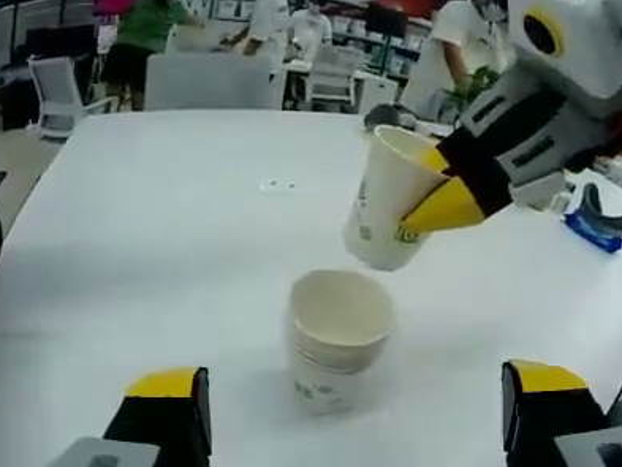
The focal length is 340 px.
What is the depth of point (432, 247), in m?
0.535
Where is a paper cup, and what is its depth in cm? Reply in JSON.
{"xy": [399, 181], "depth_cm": 20.1}
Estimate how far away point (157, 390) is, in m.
0.079
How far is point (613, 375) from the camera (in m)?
0.321
